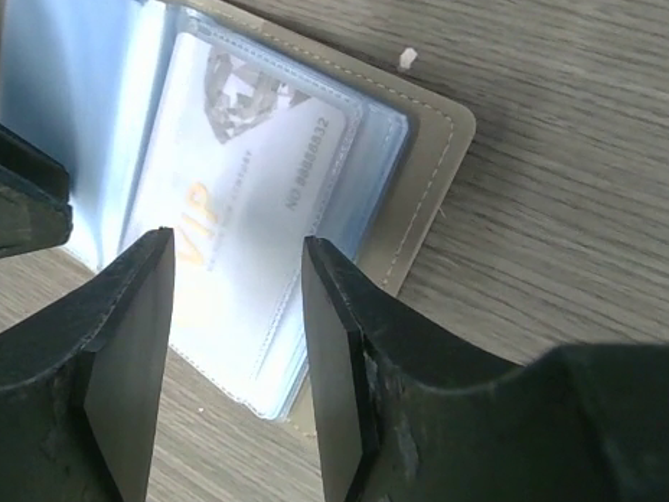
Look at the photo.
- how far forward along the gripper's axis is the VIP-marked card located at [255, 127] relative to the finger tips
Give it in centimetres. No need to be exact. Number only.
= 3
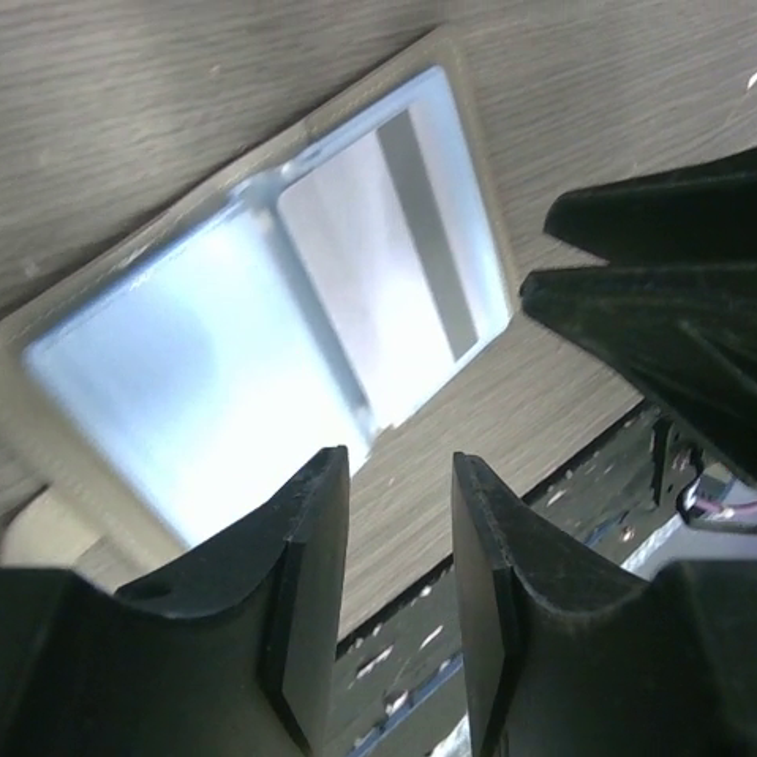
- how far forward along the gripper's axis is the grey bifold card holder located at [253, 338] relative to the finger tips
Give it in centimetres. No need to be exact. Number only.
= 4
